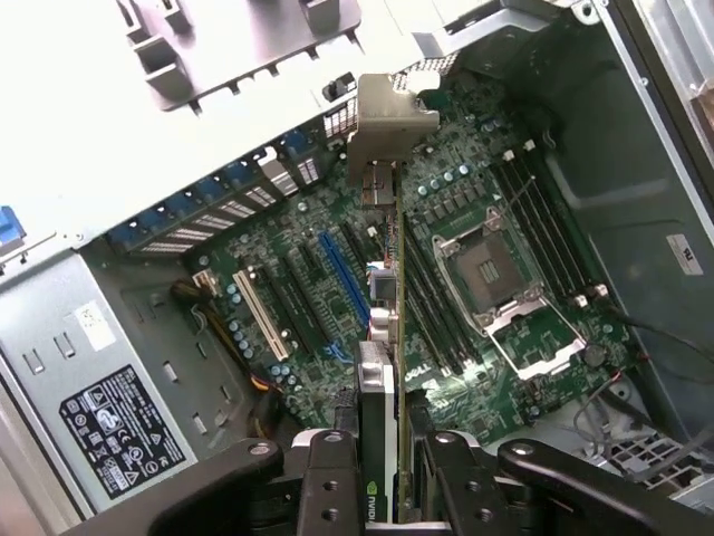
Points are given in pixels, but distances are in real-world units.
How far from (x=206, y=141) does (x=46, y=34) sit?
0.982 feet

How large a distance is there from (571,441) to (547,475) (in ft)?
1.242

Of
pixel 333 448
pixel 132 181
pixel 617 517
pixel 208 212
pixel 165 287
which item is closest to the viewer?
pixel 617 517

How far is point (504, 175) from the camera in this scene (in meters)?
0.390

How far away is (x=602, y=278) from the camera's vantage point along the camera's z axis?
0.394 m

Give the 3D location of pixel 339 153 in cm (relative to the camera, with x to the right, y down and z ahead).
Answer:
(-1.4, -10.4, 38.0)

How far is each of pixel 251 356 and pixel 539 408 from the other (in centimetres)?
26.6

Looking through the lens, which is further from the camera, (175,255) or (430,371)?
(430,371)

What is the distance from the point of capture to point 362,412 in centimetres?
13.5

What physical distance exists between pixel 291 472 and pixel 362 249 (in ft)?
0.979

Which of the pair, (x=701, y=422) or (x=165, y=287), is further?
(x=701, y=422)

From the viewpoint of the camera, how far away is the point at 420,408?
0.140 m

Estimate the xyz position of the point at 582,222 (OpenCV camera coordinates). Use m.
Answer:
(0.203, -0.045, 0.390)

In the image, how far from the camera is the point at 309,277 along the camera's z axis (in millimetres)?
392

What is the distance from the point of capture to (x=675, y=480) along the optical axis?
0.344 meters

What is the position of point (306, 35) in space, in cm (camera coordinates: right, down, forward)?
(-4.6, -21.9, 40.2)

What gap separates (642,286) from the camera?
35.2 centimetres

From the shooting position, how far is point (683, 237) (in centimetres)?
28.5

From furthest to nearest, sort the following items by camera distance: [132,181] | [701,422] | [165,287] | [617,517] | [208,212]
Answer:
1. [701,422]
2. [165,287]
3. [208,212]
4. [132,181]
5. [617,517]

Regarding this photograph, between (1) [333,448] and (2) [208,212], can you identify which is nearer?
(1) [333,448]

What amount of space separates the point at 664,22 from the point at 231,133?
24.8 centimetres

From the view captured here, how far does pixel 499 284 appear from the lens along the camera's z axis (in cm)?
39.4

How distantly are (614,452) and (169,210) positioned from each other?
428 mm
